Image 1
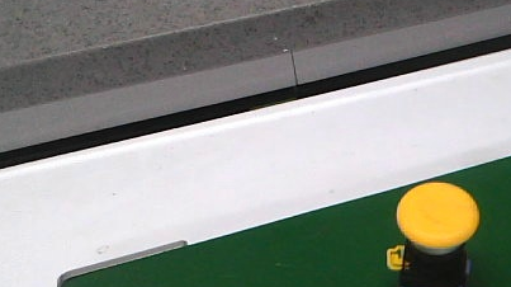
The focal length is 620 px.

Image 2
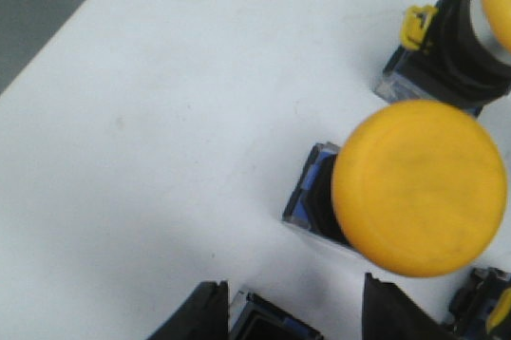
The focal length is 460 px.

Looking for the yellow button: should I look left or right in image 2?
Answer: right
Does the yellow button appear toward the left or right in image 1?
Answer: right
